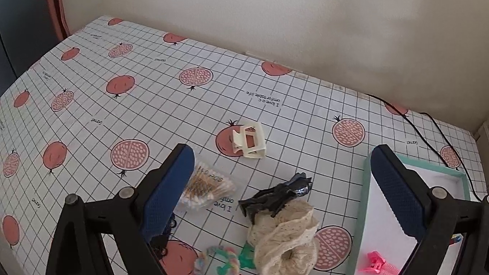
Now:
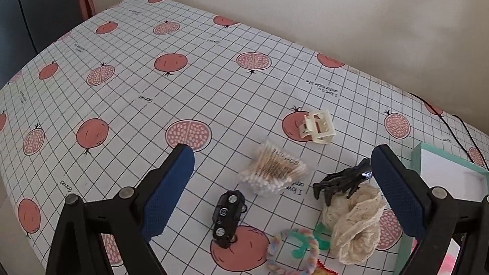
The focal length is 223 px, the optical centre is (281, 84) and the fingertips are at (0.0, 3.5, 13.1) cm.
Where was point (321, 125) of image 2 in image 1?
[255, 139]
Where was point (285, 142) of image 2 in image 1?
[217, 157]
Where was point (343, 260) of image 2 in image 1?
out of view
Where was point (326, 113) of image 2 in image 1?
[258, 126]
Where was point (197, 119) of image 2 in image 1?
[137, 138]
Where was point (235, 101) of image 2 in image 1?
[172, 119]
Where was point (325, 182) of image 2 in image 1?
[252, 199]
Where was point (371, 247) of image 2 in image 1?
[304, 269]
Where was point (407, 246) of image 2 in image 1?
[356, 266]
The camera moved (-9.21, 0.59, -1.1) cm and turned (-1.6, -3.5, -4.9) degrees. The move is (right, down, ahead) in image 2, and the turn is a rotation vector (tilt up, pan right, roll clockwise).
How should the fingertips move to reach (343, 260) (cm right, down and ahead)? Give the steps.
In image 1: out of view, so can't triangulate
Estimated depth ≈ 19.7 cm
Right of the camera ≈ 7.5 cm
Down from the camera ≈ 21.0 cm
Offset = (right, down, depth) - fingertips = (7.5, 21.0, 19.7) - (0.0, 3.5, 13.1) = (7.5, 17.5, 6.6) cm
Between the fingers? no
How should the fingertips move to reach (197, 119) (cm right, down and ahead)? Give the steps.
In image 1: (137, 138)
Lens distortion: too large to triangulate
Estimated depth ≈ 33.0 cm
Right of the camera ≈ -13.3 cm
Down from the camera ≈ 5.5 cm
Offset = (right, down, depth) - fingertips = (-13.3, 5.5, 33.0) - (0.0, 3.5, 13.1) = (-13.3, 2.0, 19.9) cm
Between the fingers? no
